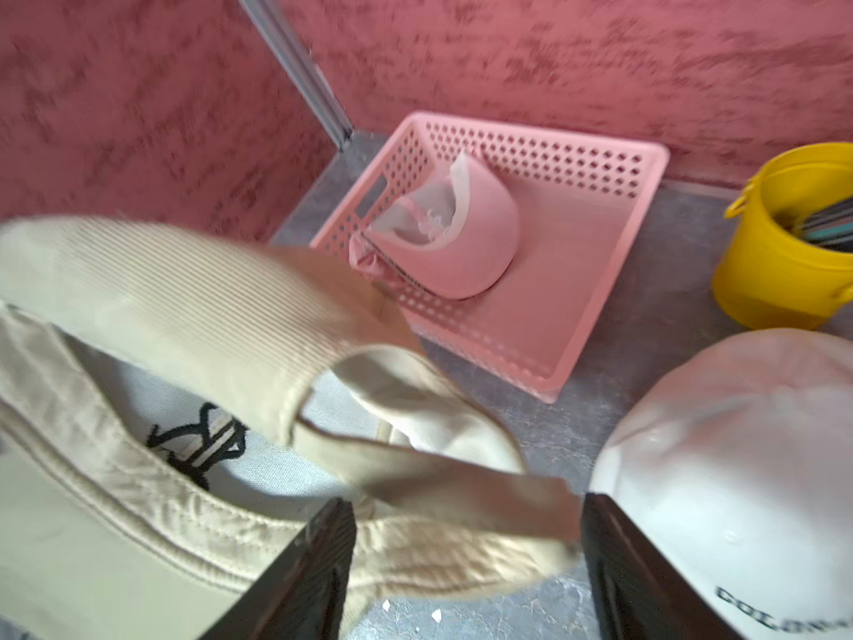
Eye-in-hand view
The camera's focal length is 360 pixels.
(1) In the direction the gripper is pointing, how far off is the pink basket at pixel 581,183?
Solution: 0.383 m along the approach axis.
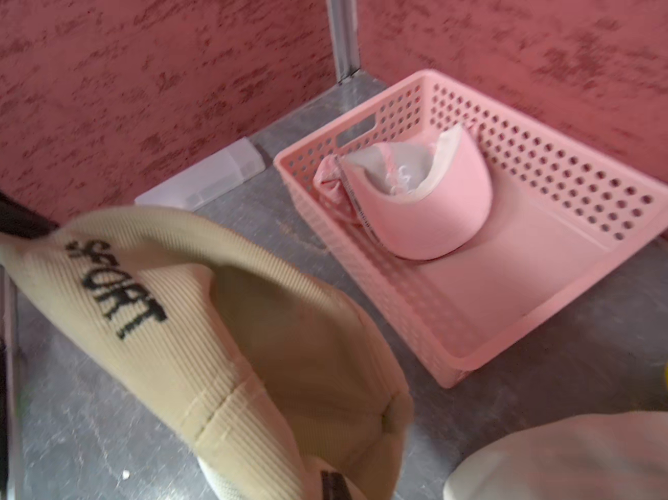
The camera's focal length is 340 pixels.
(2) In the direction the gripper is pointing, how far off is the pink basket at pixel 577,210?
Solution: 0.321 m along the approach axis.
